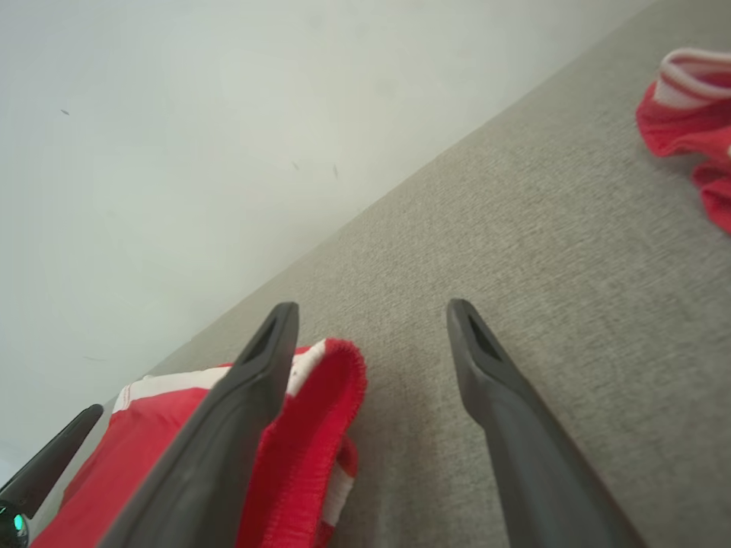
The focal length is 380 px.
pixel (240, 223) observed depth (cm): 43.3
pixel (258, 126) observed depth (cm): 37.3
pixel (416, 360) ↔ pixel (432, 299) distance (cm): 2.7
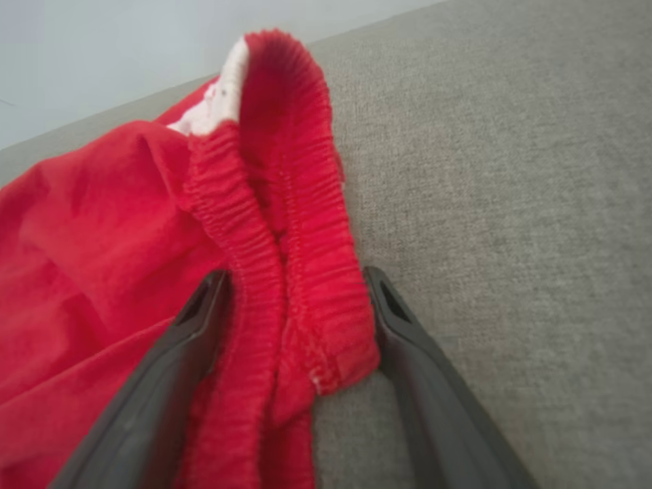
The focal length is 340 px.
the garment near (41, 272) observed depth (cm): 12.4
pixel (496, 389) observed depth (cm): 6.5
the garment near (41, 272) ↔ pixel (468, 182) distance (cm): 15.8
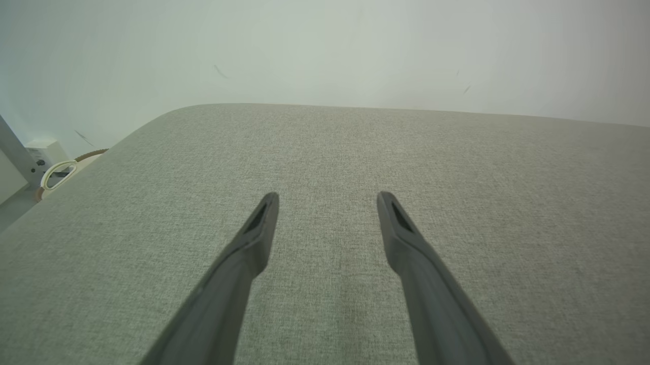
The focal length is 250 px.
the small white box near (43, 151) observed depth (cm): 60.7
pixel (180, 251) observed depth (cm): 17.9
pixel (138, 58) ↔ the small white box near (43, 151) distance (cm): 38.8
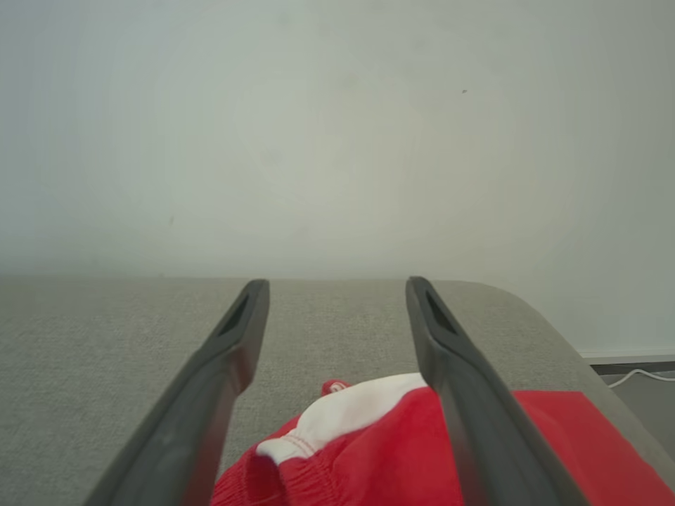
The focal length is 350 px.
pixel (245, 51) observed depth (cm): 33.9
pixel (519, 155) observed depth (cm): 36.9
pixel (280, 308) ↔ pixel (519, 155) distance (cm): 30.0
